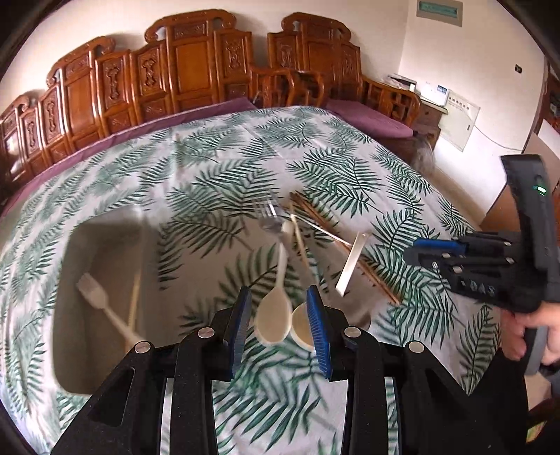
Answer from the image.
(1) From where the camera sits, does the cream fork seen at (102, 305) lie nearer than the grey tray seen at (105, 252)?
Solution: yes
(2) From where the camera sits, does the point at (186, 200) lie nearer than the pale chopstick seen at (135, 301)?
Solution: no
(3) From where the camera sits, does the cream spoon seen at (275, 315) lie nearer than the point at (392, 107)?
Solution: yes
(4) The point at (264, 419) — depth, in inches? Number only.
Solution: 5.2
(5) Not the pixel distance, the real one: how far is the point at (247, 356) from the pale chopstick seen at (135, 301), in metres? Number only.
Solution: 0.134
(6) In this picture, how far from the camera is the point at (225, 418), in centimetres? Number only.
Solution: 13.0
